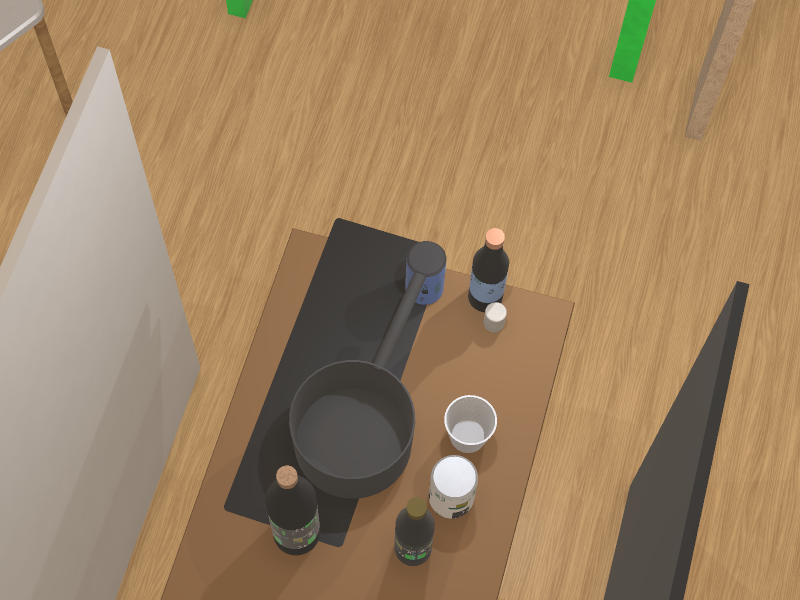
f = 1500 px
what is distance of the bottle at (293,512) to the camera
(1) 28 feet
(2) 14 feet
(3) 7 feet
(3)
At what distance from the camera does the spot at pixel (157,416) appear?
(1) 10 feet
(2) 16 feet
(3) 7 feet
(1)
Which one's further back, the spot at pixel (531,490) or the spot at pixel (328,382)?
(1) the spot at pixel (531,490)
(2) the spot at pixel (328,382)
(1)
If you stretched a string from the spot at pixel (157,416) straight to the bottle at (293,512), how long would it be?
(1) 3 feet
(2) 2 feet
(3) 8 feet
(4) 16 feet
(1)
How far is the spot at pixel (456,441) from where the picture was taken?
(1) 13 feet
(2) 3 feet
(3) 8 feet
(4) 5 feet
(3)
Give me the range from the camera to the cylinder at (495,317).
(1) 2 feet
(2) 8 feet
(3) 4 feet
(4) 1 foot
(2)
